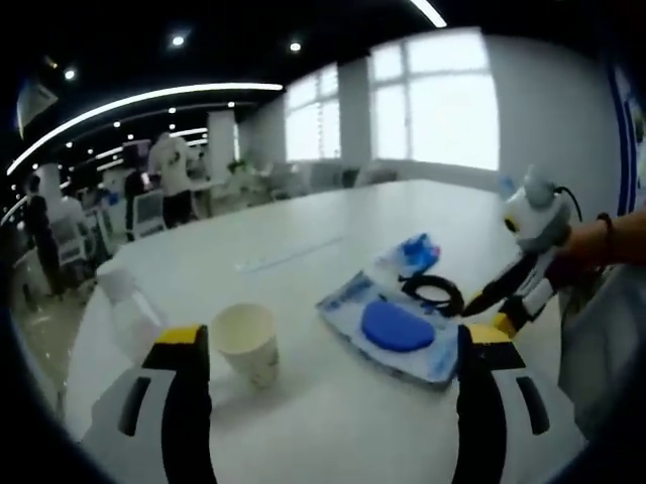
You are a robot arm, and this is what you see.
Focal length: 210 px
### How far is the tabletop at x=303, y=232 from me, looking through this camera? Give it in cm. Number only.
63.5

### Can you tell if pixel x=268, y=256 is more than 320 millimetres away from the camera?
Yes.

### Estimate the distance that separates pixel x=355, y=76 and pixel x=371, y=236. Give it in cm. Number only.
311.2

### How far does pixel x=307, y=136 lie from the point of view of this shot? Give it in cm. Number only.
375.6

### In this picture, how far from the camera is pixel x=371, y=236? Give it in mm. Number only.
586

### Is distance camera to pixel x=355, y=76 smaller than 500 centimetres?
Yes.

